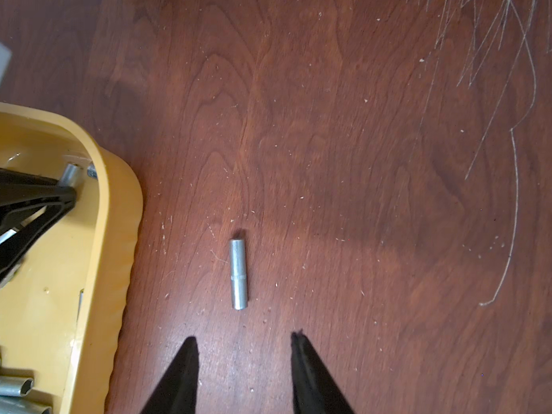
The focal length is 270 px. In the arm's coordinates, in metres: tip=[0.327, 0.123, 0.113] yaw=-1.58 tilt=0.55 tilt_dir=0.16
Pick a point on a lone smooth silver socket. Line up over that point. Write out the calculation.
Lone smooth silver socket: at (238, 274)
Going straight down, the gripper lands at: (267, 288)
Offset right in the picture ≈ -0.019 m
Offset up in the picture ≈ 0.010 m
Picture right, in the arm's axes = (cos(yaw), sin(yaw)) = (cos(-1.58), sin(-1.58)) = (-0.009, -1.000)
Picture up, in the arm's axes = (-sin(yaw), cos(yaw)) = (1.000, -0.009)
Move = offset right × picture right + offset up × picture up = -0.019 × (-0.009, -1.000) + 0.010 × (1.000, -0.009) = (0.010, 0.019) m
Goal = tip + move = (0.327, 0.123) + (0.010, 0.019) = (0.337, 0.142) m
Distance to move = √(0.010² + 0.019²) = 0.021 m
Lined up to begin with (within 0.02 m)? 0.021 ≥ 0.02, so no
